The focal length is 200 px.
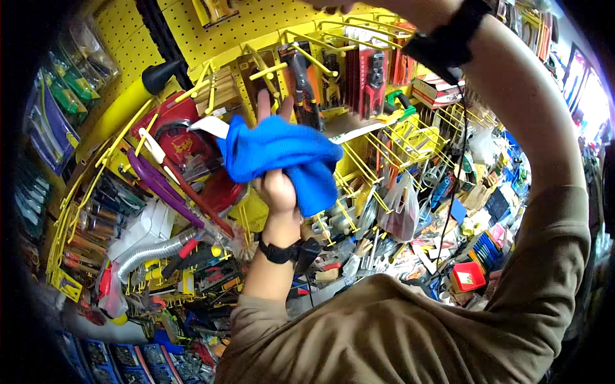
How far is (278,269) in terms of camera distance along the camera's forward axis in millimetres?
320

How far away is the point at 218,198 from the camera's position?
0.51 meters

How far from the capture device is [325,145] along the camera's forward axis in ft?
0.84

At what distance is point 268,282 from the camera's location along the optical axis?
0.32 m

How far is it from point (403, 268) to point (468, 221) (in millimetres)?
854

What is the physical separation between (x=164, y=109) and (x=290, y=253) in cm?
39.3

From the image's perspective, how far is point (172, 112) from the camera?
0.31 metres

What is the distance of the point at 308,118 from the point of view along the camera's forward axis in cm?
51.9

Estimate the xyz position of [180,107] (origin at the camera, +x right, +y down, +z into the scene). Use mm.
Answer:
(-287, -171, 312)

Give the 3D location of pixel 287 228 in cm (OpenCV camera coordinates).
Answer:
(-4.7, 6.0, 29.6)

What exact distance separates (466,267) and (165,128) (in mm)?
1738

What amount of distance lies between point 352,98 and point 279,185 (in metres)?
0.39

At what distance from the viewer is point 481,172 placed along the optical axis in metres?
1.09

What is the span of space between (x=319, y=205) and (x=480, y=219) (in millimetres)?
2163

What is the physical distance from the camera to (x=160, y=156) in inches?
10.63

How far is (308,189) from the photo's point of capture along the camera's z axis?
0.26 metres

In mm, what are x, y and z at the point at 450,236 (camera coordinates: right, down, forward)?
(1306, 462, 1583)
